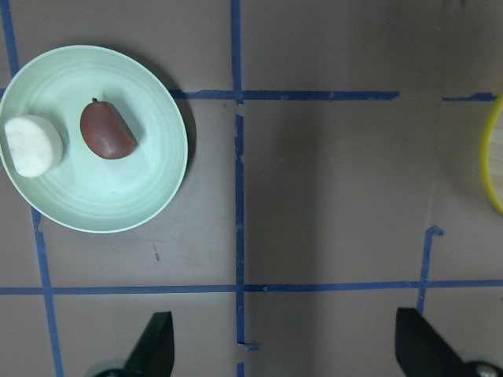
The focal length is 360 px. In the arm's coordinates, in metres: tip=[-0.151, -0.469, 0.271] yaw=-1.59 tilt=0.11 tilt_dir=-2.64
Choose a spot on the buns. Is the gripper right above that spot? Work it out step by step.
Buns: pixel (33, 145)
Going straight down, the gripper lands at: (252, 189)
Error right in the image ≈ -0.227 m
Error up in the image ≈ 0.062 m
Image right, in the arm's axes = (cos(yaw), sin(yaw)) = (cos(-1.59), sin(-1.59)) = (-0.019, -1.000)
Image up, in the arm's axes = (-sin(yaw), cos(yaw)) = (1.000, -0.019)
Move = error right · image right + error up · image up = -0.227 · (-0.019, -1.000) + 0.062 · (1.000, -0.019) = (0.066, 0.226) m
Goal = tip + move = (-0.151, -0.469) + (0.066, 0.226) = (-0.085, -0.243) m
Length of the move = √(0.066² + 0.226²) = 0.235 m
Lined up (within 0.02 m)? 0.235 ≥ 0.02, so no
